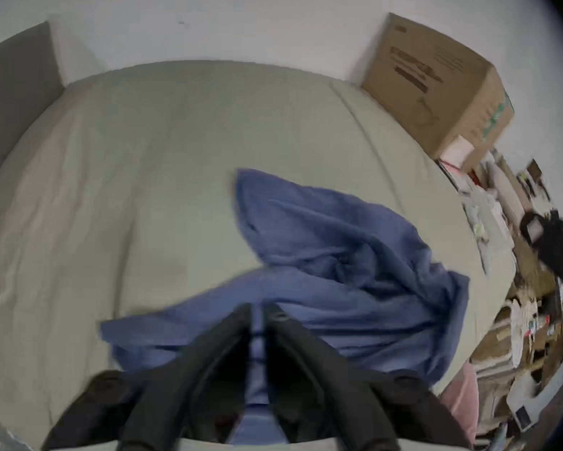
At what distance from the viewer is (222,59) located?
0.659 metres

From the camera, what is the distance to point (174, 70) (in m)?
0.516

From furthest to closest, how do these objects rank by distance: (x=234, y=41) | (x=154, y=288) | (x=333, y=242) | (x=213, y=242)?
1. (x=234, y=41)
2. (x=333, y=242)
3. (x=213, y=242)
4. (x=154, y=288)

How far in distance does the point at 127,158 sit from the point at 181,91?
293mm

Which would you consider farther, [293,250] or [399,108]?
[399,108]

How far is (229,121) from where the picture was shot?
39.0cm

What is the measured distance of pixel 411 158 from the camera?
55.7cm

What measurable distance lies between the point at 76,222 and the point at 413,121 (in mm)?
1099

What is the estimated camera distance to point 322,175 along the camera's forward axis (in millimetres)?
369

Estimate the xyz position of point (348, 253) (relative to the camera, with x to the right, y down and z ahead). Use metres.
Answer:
(0.092, 0.038, 0.269)

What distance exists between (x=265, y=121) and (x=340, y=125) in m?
0.229

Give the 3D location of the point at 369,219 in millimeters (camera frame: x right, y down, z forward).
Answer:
(144, -9, 315)

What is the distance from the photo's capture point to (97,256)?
184 mm

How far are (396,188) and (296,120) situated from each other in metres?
0.287

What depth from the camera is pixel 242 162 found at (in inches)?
13.01

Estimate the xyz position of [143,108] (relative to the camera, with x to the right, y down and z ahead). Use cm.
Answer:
(-31.9, -27.8, 35.4)

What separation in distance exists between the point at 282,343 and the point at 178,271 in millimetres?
183

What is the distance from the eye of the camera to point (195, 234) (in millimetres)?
242

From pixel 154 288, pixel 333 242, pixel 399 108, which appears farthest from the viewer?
pixel 399 108

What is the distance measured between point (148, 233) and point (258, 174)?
183 millimetres

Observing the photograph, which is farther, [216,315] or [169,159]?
[169,159]

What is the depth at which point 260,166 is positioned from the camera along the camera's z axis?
1.104ft

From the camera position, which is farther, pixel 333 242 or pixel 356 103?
pixel 356 103
